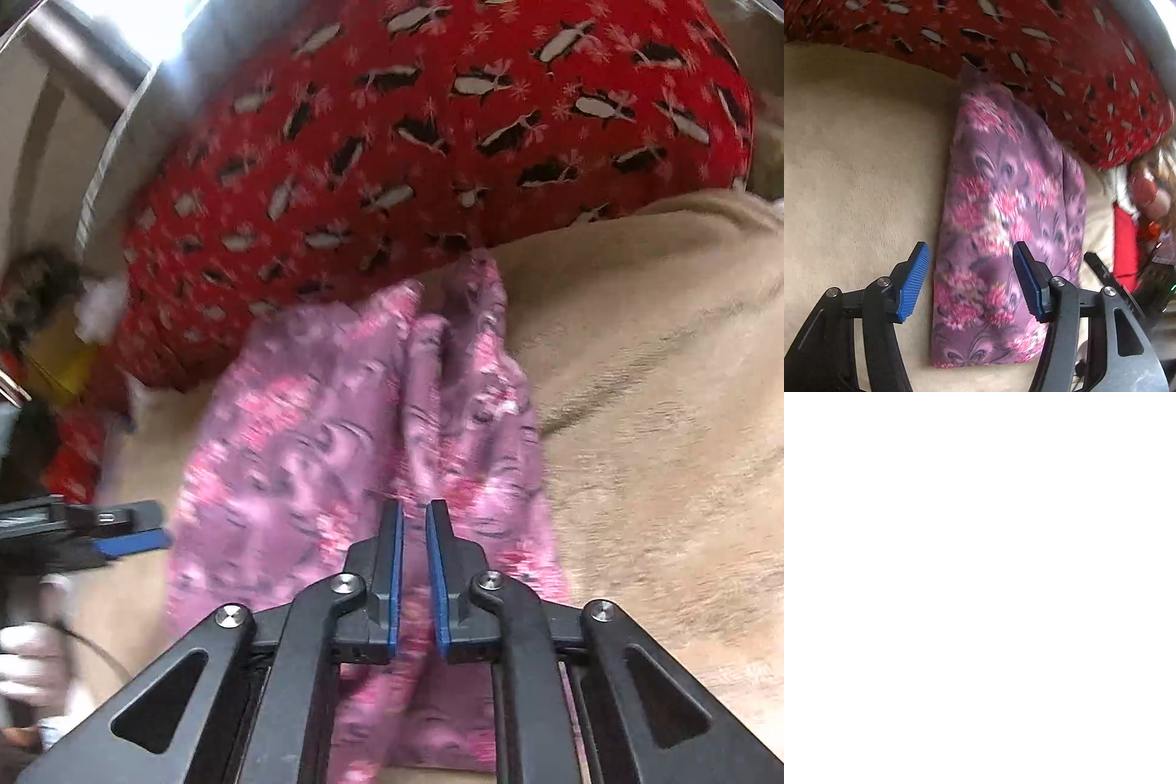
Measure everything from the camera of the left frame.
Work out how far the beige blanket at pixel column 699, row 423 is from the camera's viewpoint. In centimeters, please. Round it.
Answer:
10 cm
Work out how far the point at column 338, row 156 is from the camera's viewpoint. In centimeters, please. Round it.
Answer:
26 cm
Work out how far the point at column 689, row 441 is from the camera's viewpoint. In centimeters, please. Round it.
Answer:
10 cm
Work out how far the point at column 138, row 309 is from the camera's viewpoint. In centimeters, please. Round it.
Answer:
47 cm
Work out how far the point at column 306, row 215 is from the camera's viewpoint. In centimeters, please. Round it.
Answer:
32 cm
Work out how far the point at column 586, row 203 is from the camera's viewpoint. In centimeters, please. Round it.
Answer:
25 cm
